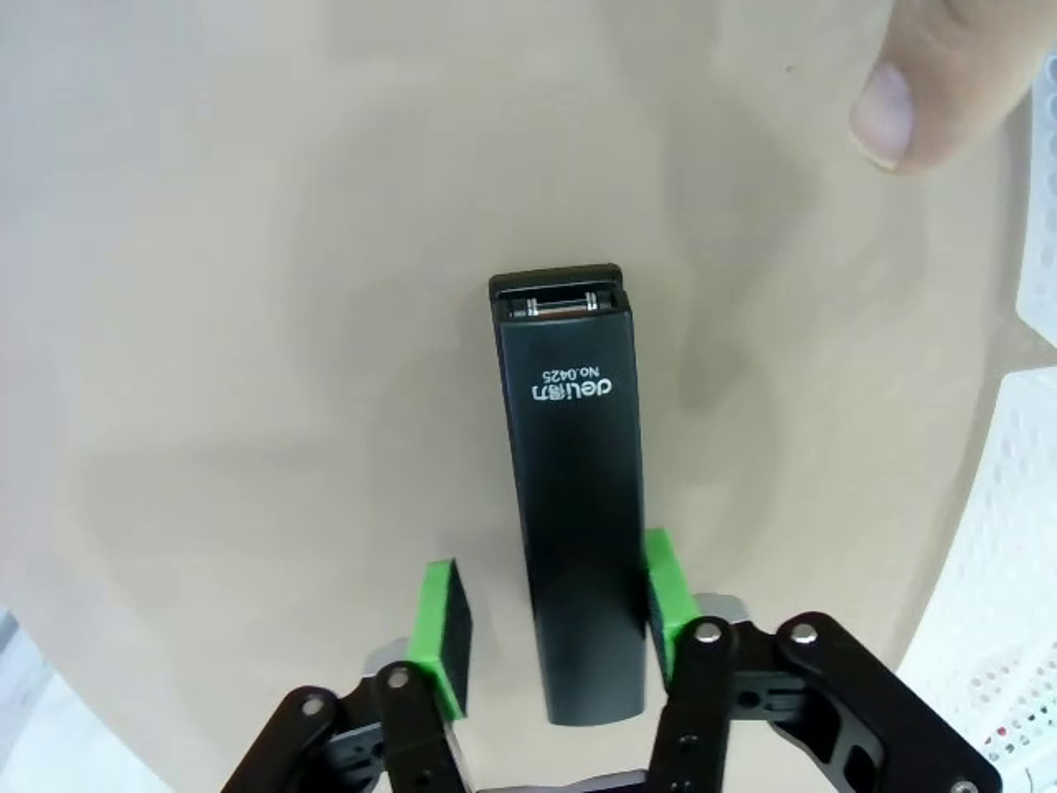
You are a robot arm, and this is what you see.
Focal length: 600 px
Estimate depth: the stapler at pixel (568, 512). Tell me briefly.
=> Looking through the camera, the stapler at pixel (568, 512) is about 0.127 m away.
Planning a pinch grasp on the stapler at pixel (568, 512): how wide is it? Tell me briefly.
=> The stapler at pixel (568, 512) measures 0.027 m across.
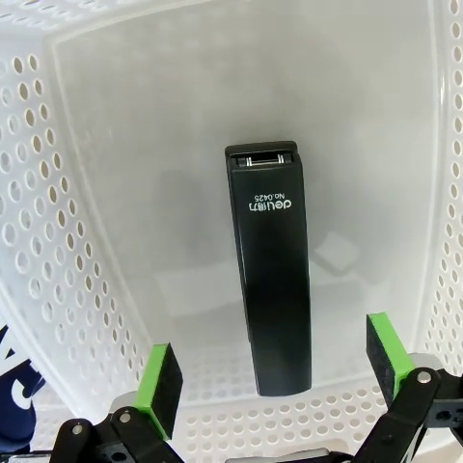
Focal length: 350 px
Estimate depth: the black stapler at pixel (270, 281). Tell me briefly.
=> Looking through the camera, the black stapler at pixel (270, 281) is about 0.139 m away.
Planning a pinch grasp on the black stapler at pixel (270, 281): how wide is it? Tell me briefly.
=> The black stapler at pixel (270, 281) measures 0.028 m across.
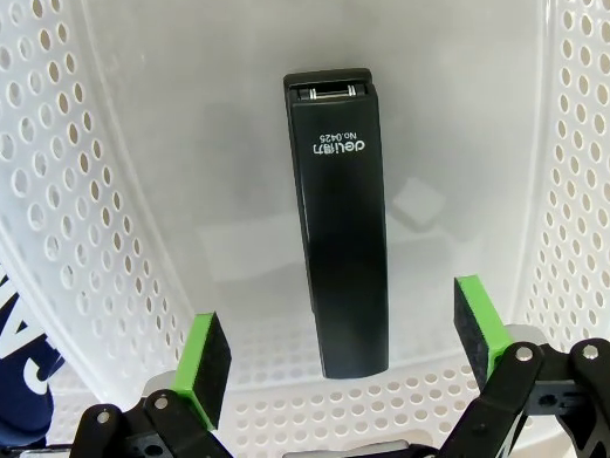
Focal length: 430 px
Estimate depth: the small white label at pixel (423, 209). Tell me briefly.
=> Looking through the camera, the small white label at pixel (423, 209) is about 0.191 m away.
